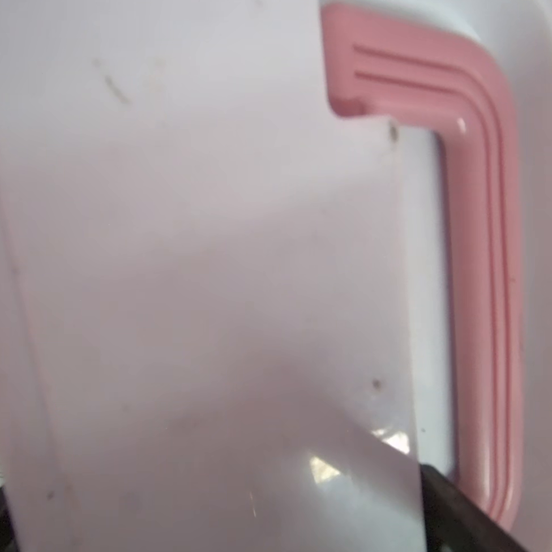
In the plane perpendicular to the gripper's axis, the tool must move to align with the pink handle by 3.5 cm to the right and 8.6 cm up.
Ignoring sideways offset, the pink handle is ahead of the fingertips along the tool axis by 1.6 cm.
